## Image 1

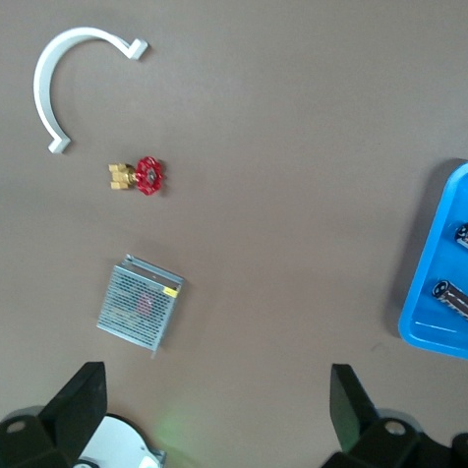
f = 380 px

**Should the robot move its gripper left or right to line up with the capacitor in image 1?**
right

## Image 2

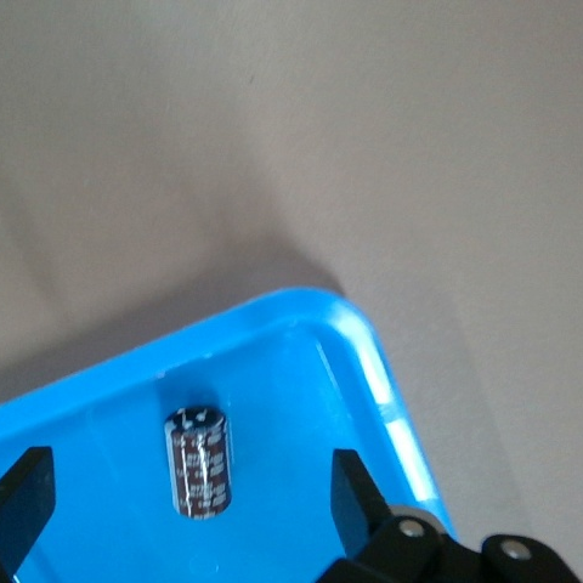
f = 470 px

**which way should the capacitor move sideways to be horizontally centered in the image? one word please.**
right

